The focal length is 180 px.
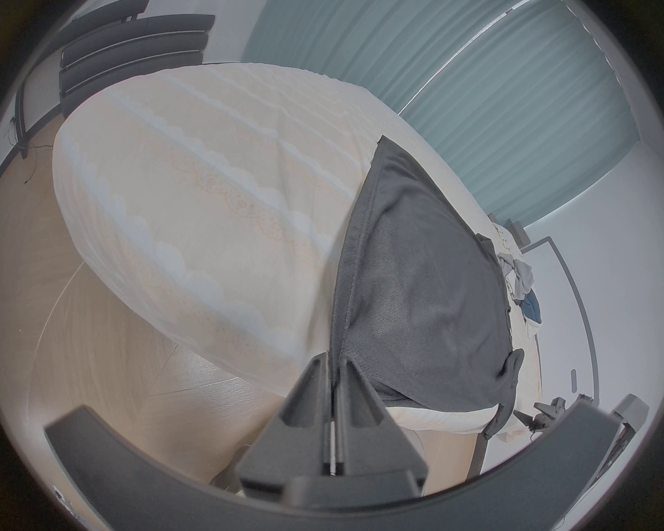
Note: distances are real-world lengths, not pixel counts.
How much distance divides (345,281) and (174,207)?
0.408 feet

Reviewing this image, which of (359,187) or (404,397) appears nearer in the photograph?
(404,397)

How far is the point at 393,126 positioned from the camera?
55.4 centimetres

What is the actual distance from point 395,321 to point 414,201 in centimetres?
20.3

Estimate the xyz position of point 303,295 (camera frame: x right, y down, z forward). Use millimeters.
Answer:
(-17, 19, 112)

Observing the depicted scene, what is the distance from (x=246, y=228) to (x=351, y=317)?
9.2 cm

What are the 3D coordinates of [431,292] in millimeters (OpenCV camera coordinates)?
(110, 30, 182)

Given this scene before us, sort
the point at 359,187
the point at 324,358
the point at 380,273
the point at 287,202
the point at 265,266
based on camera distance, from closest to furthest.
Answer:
the point at 324,358 → the point at 265,266 → the point at 287,202 → the point at 380,273 → the point at 359,187

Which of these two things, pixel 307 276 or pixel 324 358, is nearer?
pixel 324 358

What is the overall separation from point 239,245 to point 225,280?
23mm

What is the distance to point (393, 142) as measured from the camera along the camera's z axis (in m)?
0.317

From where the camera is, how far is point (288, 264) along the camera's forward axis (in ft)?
0.371

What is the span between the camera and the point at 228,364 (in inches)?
4.04

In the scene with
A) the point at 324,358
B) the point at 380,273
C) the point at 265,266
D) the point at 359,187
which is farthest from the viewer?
the point at 359,187

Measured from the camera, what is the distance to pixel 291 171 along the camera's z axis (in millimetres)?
148

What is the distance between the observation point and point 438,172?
58.6cm

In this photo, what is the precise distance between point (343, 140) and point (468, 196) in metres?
1.076

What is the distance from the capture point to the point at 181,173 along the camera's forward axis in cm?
9.4

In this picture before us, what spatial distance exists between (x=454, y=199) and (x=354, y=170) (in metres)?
0.503

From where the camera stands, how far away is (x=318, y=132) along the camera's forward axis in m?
0.213

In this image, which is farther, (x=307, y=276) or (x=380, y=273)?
(x=380, y=273)

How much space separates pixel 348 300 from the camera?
0.398 ft

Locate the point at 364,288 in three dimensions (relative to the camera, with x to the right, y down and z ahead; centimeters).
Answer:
(2.5, 1.8, 13.7)
